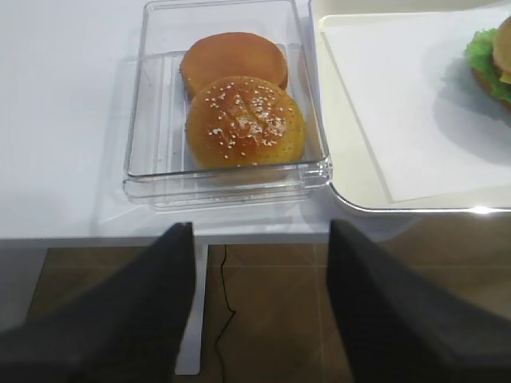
Side of the bright green ruffled lettuce with respect to the end effector: left or right?
Right.
gripper cam: up or down to line up with the bright green ruffled lettuce?
Up.
How far does the hand have to reach forward to get level with the bright green ruffled lettuce?
24.8 centimeters.
